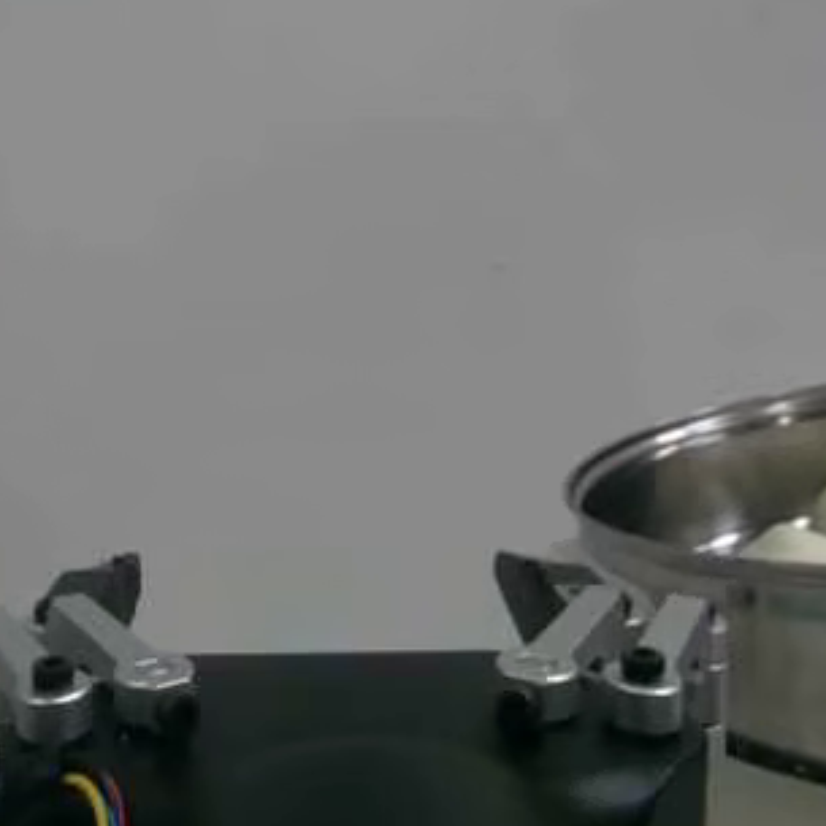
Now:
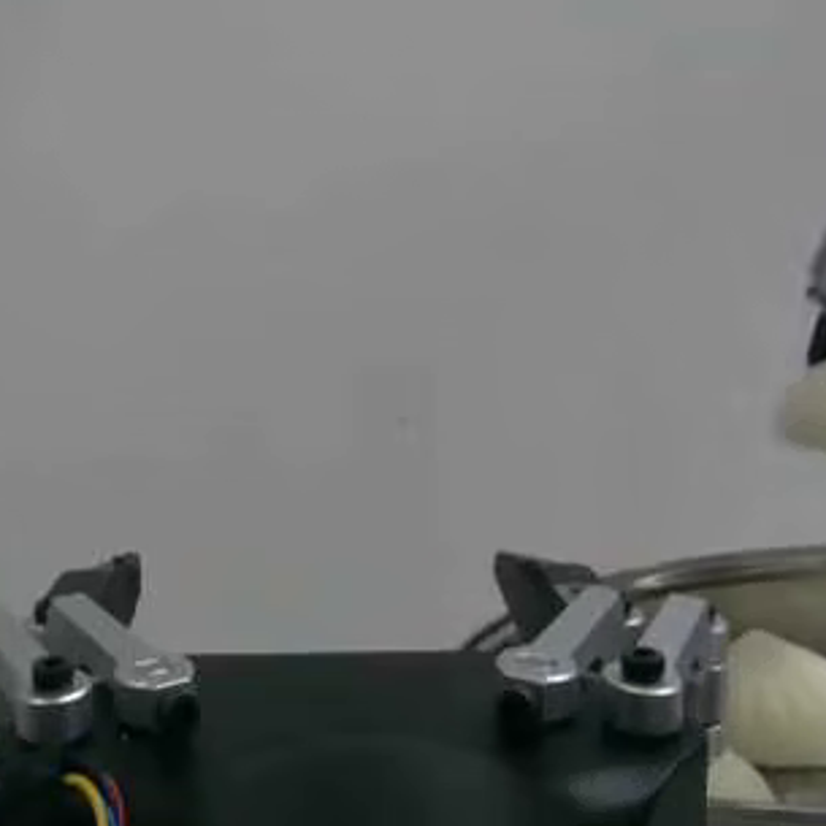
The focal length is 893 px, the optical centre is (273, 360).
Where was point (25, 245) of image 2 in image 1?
[118, 94]
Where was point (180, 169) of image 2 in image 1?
[272, 9]
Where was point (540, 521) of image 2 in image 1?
[644, 365]
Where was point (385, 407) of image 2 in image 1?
[486, 252]
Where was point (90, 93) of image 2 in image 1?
out of view
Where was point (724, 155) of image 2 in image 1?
out of view
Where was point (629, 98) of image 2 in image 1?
out of view
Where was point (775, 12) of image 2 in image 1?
out of view
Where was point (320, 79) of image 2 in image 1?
out of view
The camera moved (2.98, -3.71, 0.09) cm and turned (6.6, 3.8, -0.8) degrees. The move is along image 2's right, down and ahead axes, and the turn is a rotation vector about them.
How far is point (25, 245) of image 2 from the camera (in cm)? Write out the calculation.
Match in image 1: (118, 94)
Lens distortion: small
With the camera's turn undone = (118, 94) rotated by (-6.6, -3.8, 0.8) degrees = (64, 197)
Parallax in y = 197 - 245 = -48 px
Pixels from centre = 197 - 360 = -163 px
Depth = (focal length * move down - pixels from centre * move ahead) / parallax = (893 * (-3.71) - (-163) * 0.09) / (-48) = (-3313.03 - (-14.67)) / (-48) = -3298.36 / (-48) = 68.7 cm
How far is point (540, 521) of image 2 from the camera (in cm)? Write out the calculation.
Match in image 1: (644, 365)
Lens distortion: small
With the camera's turn undone = (644, 365) rotated by (-6.6, -3.8, 0.8) degrees = (578, 472)
Parallax in y = 472 - 521 = -49 px
Pixels from centre = 472 - 360 = 112 px
Depth = (focal length * move down - pixels from centre * move ahead) / parallax = (893 * (-3.71) - 112 * 0.09) / (-49) = (-3313.03 - 10.08) / (-49) = -3323.11 / (-49) = 67.8 cm
